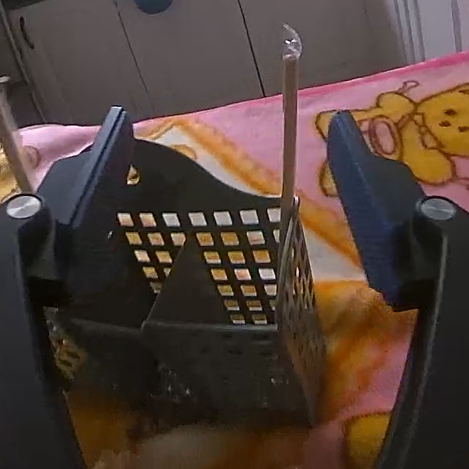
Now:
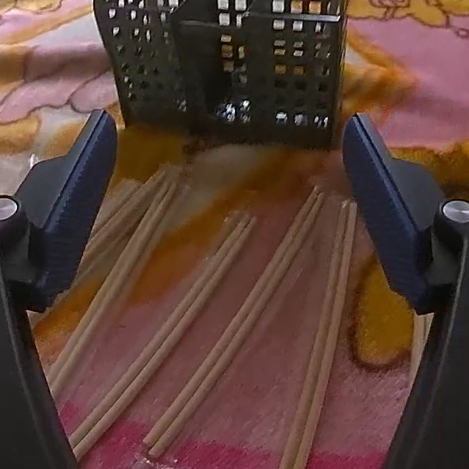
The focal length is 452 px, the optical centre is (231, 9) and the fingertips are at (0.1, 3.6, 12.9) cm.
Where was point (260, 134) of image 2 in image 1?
[218, 413]
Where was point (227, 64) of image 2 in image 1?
[155, 350]
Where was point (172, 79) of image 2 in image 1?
[92, 362]
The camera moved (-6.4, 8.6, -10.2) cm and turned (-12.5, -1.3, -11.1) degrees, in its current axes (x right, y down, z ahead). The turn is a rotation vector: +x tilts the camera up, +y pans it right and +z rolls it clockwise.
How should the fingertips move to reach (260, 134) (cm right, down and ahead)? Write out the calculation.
Match in image 1: (218, 413)
Lens distortion: too large to triangulate
Estimated depth ≈ 32.1 cm
Right of the camera ≈ 2.1 cm
Down from the camera ≈ 9.2 cm
Offset = (right, down, depth) - fingertips = (2.1, 9.2, 32.1) - (0.1, 3.6, 12.9) = (2.0, 5.6, 19.2) cm
Between the fingers? no
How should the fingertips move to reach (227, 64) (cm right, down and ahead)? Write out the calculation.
Match in image 1: (155, 350)
Lens distortion: too large to triangulate
Estimated depth ≈ 31.8 cm
Right of the camera = (x - centre x) × depth / focal length = (227 - 231) × 31.8 / 452 = -0.3 cm
Down from the camera = (y - centre y) × depth / focal length = (64 - 9) × 31.8 / 452 = 3.9 cm
Offset = (right, down, depth) - fingertips = (-0.3, 3.9, 31.8) - (0.1, 3.6, 12.9) = (-0.4, 0.3, 18.9) cm
Between the fingers? no
